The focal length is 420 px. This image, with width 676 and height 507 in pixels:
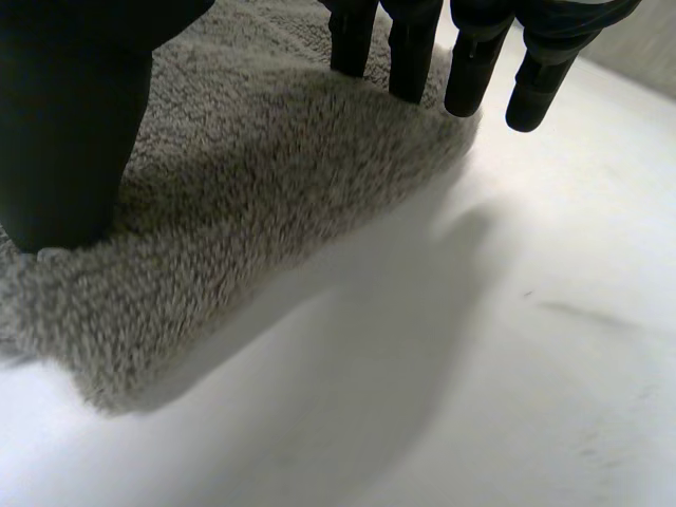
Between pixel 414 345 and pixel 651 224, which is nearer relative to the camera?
pixel 414 345

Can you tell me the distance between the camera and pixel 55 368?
106mm

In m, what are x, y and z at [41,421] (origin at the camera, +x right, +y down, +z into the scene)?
(-0.069, 0.040, 0.097)

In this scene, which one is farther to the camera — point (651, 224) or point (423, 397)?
point (651, 224)

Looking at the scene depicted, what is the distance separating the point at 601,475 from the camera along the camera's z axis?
0.117 meters

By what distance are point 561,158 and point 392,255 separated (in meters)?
0.178

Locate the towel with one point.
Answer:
(244, 201)

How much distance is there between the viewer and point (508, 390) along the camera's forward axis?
131 millimetres

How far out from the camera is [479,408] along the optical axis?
0.123 metres

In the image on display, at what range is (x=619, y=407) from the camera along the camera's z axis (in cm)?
13.6

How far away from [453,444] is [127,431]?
0.277 ft

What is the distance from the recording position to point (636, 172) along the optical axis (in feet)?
0.948

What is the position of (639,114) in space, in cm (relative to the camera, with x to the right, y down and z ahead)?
(30.6, -13.6, 41.3)

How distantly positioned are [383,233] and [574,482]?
0.103m

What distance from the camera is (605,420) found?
13.1 centimetres

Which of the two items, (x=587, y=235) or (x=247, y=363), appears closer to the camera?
(x=247, y=363)

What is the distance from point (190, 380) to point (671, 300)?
20.7cm

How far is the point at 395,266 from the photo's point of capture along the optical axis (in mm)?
160
